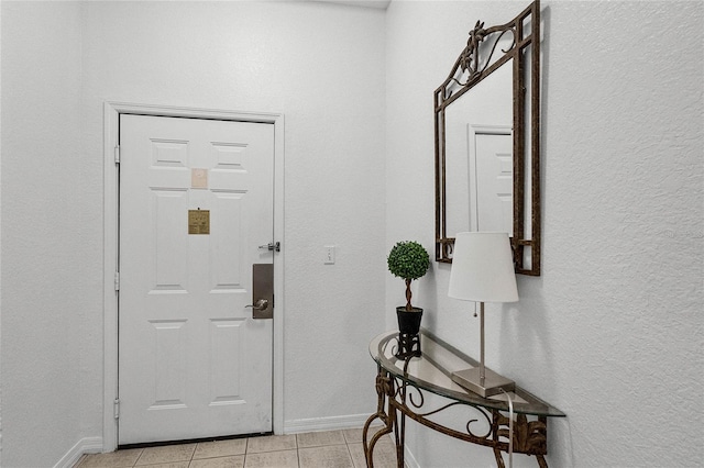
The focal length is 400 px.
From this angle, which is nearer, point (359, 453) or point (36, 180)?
point (36, 180)

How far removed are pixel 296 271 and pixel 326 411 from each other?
3.04 feet

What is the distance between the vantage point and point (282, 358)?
2488 mm

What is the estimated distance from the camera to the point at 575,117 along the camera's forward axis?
3.29 ft

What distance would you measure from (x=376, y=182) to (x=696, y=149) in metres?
1.98

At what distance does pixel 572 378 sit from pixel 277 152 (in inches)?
79.2

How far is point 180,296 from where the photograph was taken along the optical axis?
2.39 metres

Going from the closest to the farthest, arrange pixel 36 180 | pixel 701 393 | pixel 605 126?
pixel 701 393 < pixel 605 126 < pixel 36 180

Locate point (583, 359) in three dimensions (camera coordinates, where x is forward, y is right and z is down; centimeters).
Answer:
(97, 56, 31)

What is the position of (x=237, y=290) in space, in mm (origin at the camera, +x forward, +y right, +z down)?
(2461, -712, 351)

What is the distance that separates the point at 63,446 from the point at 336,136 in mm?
2326

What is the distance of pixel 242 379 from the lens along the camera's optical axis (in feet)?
8.06

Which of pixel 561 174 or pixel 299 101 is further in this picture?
pixel 299 101

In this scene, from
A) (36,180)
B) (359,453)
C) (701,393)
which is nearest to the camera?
(701,393)

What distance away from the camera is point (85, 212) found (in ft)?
7.50

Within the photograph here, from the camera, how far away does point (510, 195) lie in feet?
4.14

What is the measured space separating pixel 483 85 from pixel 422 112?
61 cm

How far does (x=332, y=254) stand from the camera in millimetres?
2566

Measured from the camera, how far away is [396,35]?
244cm

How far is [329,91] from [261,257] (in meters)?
1.15

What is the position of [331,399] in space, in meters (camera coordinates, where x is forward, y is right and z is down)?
(2.57, -0.13, 1.07)

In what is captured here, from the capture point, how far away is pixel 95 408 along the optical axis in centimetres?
231
